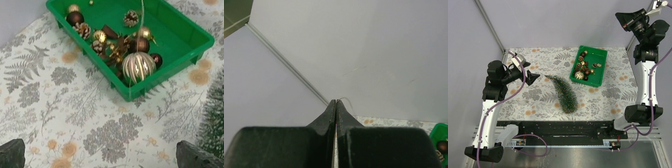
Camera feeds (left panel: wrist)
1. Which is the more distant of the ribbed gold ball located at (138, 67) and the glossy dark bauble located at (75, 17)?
The glossy dark bauble.
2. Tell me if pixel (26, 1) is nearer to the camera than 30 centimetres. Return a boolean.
False
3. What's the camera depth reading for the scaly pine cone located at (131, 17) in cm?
69.6 centimetres.
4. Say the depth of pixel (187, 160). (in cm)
12.8 centimetres.
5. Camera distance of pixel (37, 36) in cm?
72.2 centimetres.
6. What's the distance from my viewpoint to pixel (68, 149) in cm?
51.6 centimetres.
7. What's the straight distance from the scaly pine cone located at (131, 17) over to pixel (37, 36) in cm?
25.7 centimetres.
